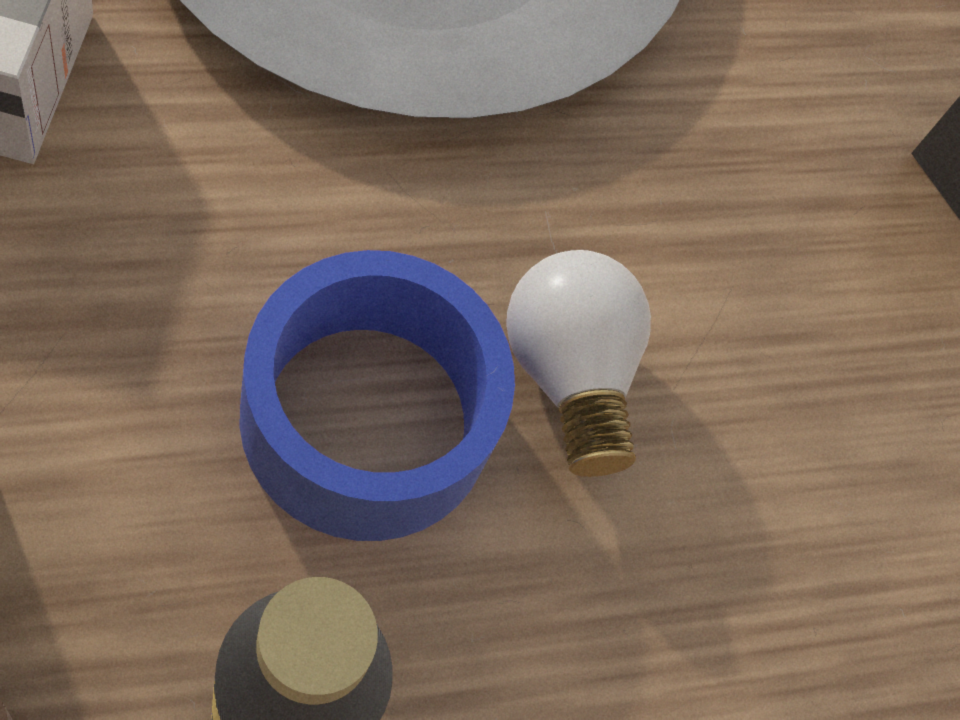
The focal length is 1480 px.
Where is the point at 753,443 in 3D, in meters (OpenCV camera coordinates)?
(0.110, 0.033, 0.592)

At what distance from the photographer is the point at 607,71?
62.7cm

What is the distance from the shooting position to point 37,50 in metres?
0.545

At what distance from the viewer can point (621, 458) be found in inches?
21.27

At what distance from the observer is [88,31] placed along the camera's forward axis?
2.010 ft

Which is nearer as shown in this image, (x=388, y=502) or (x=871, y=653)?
(x=388, y=502)

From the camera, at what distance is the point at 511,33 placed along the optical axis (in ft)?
2.105

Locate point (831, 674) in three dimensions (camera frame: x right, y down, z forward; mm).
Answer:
(133, 119, 559)

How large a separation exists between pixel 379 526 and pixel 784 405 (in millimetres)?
180

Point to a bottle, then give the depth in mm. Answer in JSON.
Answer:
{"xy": [304, 657], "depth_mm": 369}

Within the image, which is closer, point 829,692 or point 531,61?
point 829,692

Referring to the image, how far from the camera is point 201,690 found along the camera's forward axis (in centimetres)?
51.5

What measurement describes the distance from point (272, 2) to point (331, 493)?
9.13 inches

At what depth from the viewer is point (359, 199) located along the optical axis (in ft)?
1.982

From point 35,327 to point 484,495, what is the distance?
0.181 m

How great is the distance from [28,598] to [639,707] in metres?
0.222

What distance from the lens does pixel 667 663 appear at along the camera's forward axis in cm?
54.9
